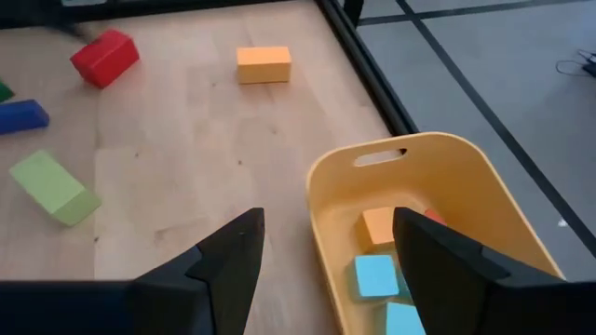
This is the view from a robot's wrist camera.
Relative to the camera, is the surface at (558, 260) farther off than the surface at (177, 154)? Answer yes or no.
Yes
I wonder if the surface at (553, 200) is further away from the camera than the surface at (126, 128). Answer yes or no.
Yes
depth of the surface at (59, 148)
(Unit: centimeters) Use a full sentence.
The surface at (59, 148) has a depth from the camera of 29.1 centimeters.
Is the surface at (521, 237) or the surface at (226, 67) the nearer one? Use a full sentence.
Of the surface at (226, 67) and the surface at (521, 237), the one nearer the lens is the surface at (521, 237).
